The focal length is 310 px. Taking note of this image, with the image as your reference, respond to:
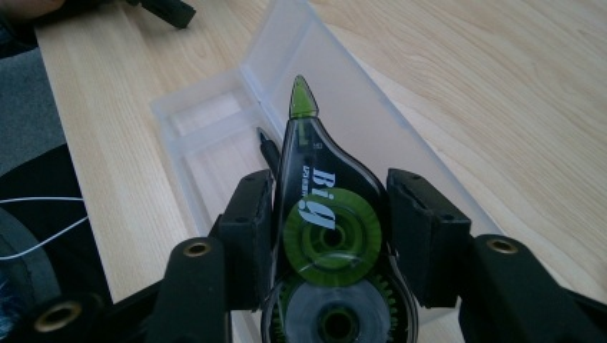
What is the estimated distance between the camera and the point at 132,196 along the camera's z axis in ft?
0.705

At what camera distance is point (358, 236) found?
0.086 metres

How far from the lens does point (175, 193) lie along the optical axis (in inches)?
8.44

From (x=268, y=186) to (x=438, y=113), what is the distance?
0.188m

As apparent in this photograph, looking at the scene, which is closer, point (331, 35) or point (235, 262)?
point (235, 262)

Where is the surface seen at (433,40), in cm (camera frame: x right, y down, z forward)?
(11.4, -11.4, 27.0)

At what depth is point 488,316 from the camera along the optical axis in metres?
0.057

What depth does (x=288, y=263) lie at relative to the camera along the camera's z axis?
0.086 meters

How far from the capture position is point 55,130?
41.37 inches

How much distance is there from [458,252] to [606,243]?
0.632 feet

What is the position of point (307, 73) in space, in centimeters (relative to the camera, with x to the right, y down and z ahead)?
(0.3, -8.2, 25.9)

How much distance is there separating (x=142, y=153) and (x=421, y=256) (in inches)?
8.56

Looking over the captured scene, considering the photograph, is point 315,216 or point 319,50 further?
point 319,50

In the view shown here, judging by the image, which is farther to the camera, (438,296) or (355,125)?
(355,125)

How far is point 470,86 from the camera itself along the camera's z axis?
246 mm

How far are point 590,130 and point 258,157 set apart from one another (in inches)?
9.50

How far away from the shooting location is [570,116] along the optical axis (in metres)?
0.230

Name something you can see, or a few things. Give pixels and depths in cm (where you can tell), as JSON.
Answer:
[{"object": "black pen", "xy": [269, 152], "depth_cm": 21.5}, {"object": "green correction tape dispenser", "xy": [322, 215], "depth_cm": 8.7}, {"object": "clear plastic case", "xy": [216, 136]}]
